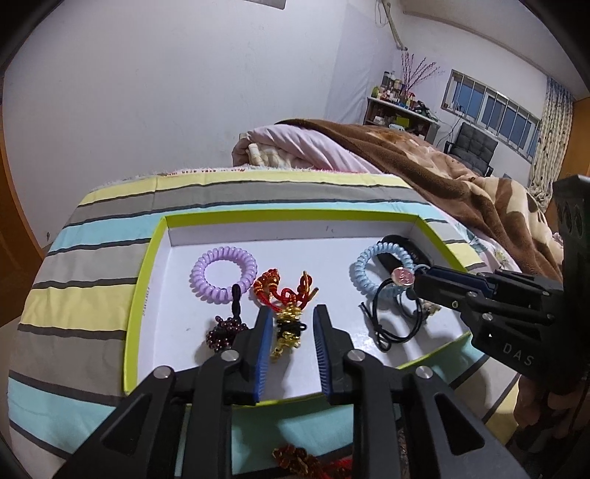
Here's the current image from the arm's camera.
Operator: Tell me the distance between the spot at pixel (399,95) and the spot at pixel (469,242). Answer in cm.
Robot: 238.4
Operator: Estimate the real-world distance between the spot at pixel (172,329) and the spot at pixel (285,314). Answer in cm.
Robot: 8.0
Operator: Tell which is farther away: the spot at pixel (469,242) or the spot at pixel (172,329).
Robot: spot at pixel (469,242)
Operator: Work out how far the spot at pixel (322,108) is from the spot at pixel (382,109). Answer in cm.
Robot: 91.3
